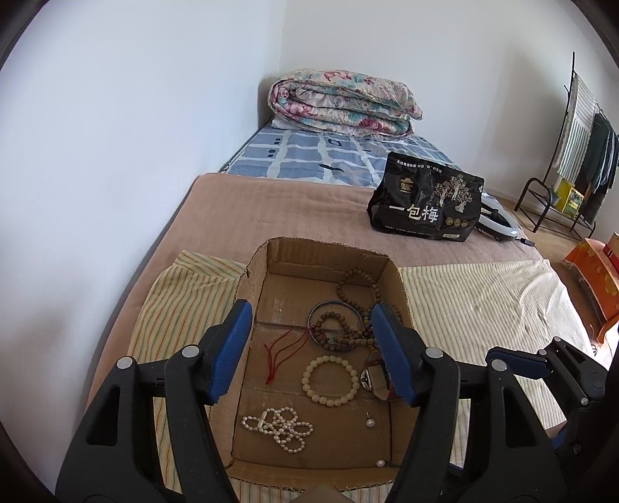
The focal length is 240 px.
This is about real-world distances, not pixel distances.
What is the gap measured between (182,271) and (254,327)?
13.6cm

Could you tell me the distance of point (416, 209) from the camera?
0.417 meters

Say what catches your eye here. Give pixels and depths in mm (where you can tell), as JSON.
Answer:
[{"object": "white pearl string", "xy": [281, 424]}, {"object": "orange box", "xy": [598, 275]}, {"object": "folded floral quilt", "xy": [344, 105], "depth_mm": 970}, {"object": "red cord", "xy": [281, 354]}, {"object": "black snack bag", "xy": [424, 199], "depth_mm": 413}, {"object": "open cardboard box", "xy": [395, 271], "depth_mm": 279}]

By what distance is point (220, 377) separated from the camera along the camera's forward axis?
2.78 inches

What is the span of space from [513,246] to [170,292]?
773 millimetres

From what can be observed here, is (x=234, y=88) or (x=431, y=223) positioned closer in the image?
(x=431, y=223)

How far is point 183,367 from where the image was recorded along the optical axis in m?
0.065

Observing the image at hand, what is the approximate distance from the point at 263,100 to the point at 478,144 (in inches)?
64.73

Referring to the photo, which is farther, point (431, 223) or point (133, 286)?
point (431, 223)

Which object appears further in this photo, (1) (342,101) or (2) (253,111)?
(1) (342,101)

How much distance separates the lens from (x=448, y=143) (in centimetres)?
148.1

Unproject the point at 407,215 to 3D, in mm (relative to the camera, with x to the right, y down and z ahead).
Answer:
(183, -53, 420)

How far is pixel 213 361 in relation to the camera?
0.071 m

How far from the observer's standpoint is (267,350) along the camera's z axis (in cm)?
24.0

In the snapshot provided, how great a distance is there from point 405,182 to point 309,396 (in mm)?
373

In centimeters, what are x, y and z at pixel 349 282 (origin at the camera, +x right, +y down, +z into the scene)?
(5.5, 5.3, 32.4)

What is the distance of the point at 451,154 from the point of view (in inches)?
60.50

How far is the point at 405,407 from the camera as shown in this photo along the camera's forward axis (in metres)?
0.175
